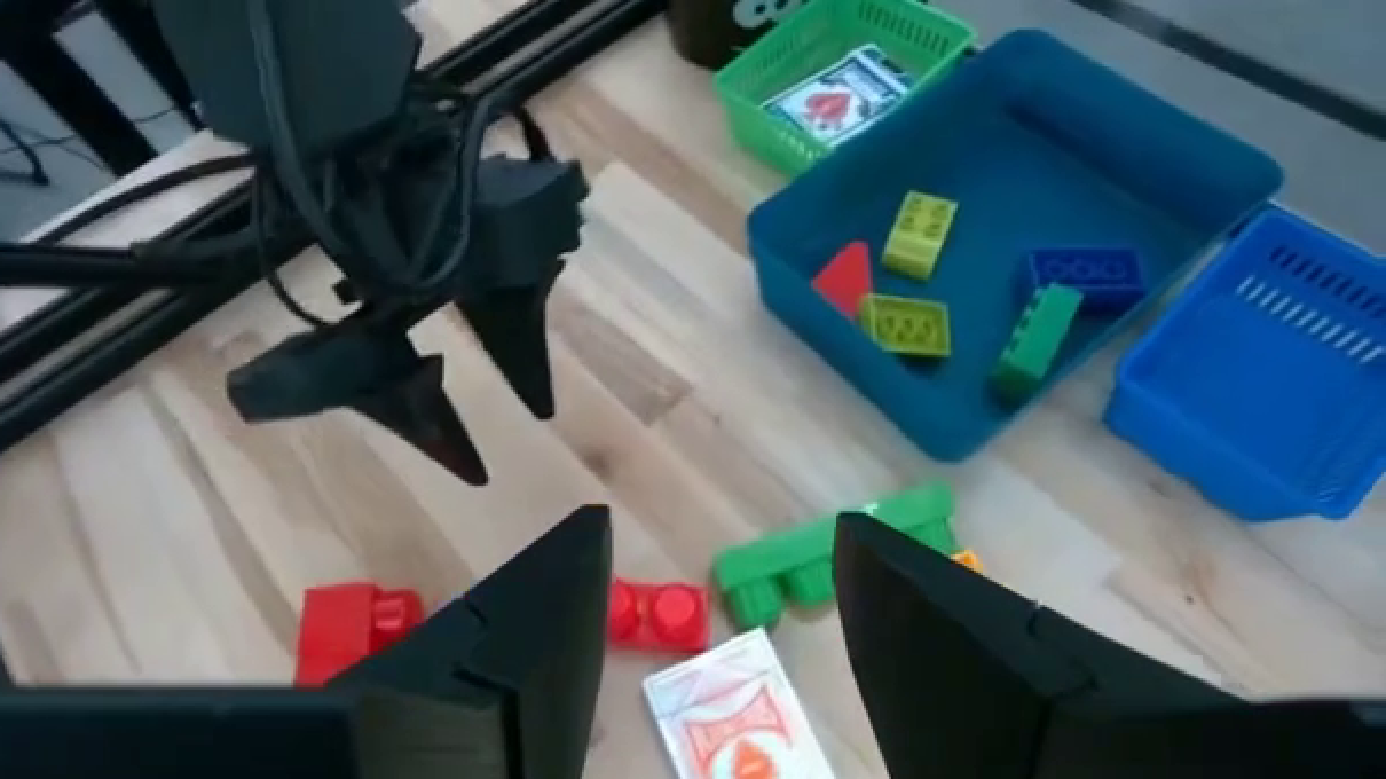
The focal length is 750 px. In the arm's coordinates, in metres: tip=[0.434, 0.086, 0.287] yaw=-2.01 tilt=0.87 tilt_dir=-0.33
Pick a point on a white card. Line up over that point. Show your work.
White card: pixel (720, 718)
Going straight down, the gripper lands at: (752, 731)
Gap right in the image ~ -0.015 m
Gap up in the image ~ 0.006 m
Image right, in the arm's axes = (cos(yaw), sin(yaw)) = (cos(-2.01), sin(-2.01)) = (-0.425, -0.905)
Image up, in the arm's axes = (-sin(yaw), cos(yaw)) = (0.905, -0.425)
Move = gap right * image right + gap up * image up = -0.015 * (-0.425, -0.905) + 0.006 * (0.905, -0.425) = (0.012, 0.011) m
Goal = tip + move = (0.434, 0.086) + (0.012, 0.011) = (0.446, 0.097) m
Distance to move = sqrt(0.012**2 + 0.011**2) = 0.016 m
Lined up already (within 0.02 m)? 0.016 < 0.02, so yes
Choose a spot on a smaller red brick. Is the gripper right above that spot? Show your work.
Smaller red brick: pixel (658, 612)
Going straight down, the gripper lands at: (752, 731)
Gap right in the image ~ -0.041 m
Gap up in the image ~ 0.052 m
Image right, in the arm's axes = (cos(yaw), sin(yaw)) = (cos(-2.01), sin(-2.01)) = (-0.425, -0.905)
Image up, in the arm's axes = (-sin(yaw), cos(yaw)) = (0.905, -0.425)
Move = gap right * image right + gap up * image up = -0.041 * (-0.425, -0.905) + 0.052 * (0.905, -0.425) = (0.064, 0.015) m
Goal = tip + move = (0.434, 0.086) + (0.064, 0.015) = (0.498, 0.101) m
Distance to move = sqrt(0.064**2 + 0.015**2) = 0.066 m
Lined up (within 0.02 m)? 0.066 >= 0.02, so no
